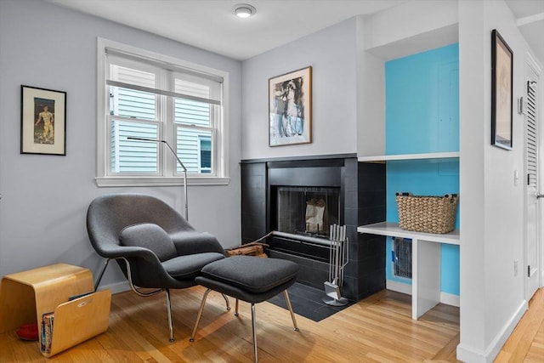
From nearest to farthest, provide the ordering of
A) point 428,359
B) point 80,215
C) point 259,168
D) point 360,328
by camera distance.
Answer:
point 428,359 < point 360,328 < point 80,215 < point 259,168

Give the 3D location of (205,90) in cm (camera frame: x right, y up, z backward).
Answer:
(-74, 101, -375)

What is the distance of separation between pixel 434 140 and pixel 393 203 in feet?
2.23

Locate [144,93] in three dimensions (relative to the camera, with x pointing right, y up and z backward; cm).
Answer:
(-124, 85, -329)

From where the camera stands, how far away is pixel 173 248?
8.83ft

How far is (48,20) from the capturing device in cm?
268

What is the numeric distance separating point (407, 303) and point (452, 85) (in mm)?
1858

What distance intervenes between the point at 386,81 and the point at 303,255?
1.88 m

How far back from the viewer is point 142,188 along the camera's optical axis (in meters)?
3.24

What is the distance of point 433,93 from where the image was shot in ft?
9.59

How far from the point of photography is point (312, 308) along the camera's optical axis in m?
2.74

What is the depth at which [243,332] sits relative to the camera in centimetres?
232

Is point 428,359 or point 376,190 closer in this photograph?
point 428,359

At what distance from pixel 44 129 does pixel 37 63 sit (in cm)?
51

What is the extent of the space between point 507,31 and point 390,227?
1.63 m

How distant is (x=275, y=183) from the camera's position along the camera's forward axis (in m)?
3.67

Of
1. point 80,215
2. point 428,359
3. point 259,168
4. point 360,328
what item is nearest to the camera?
point 428,359

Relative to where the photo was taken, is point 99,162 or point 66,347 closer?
point 66,347

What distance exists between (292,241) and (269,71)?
6.05ft

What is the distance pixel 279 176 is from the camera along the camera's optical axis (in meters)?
3.62

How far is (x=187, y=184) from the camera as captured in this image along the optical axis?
3.53m

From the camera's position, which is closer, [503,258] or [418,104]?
[503,258]

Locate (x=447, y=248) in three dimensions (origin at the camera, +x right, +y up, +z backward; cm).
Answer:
(147, -56, -284)
